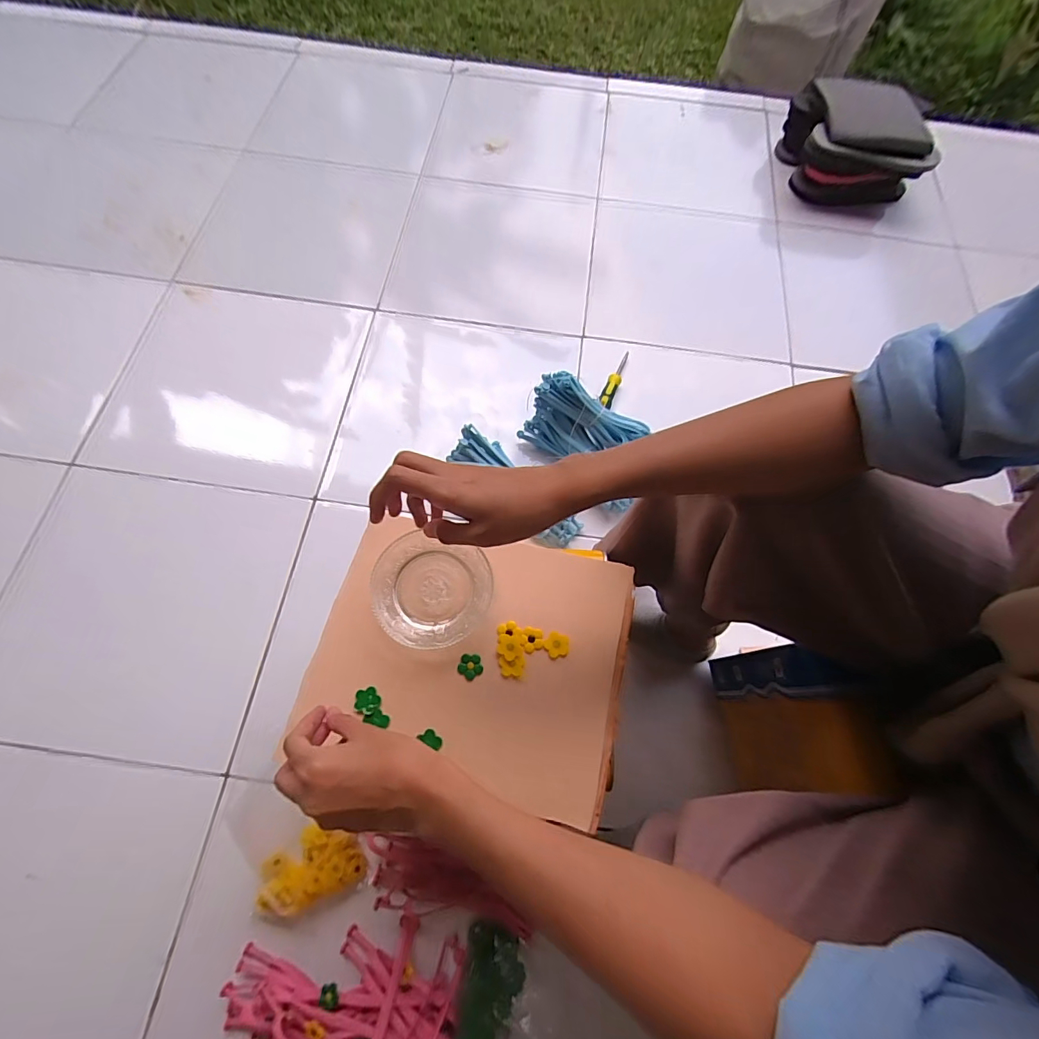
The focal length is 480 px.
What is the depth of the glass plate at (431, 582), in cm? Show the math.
Edges: (370, 589), (493, 589)
Physical span ≈ 11.8 cm
Apparent span = 493 - 370 = 123 px
Depth = focal length * physical span / apparent span = 480 * 11.8 / 123 = 46.0 cm
